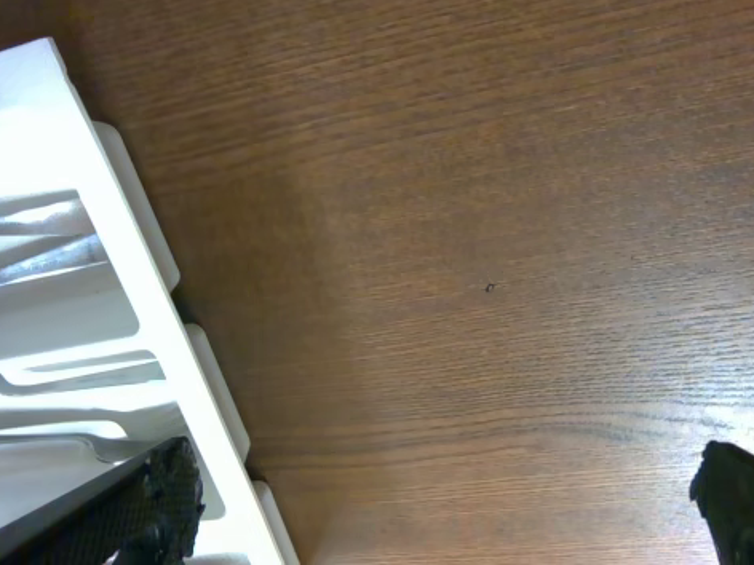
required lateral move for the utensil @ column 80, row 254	left
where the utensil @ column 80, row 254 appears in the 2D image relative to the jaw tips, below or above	above
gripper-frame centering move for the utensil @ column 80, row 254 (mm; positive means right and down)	(-186, 27)
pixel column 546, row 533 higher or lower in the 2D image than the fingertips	lower
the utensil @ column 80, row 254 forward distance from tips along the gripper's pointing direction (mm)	167
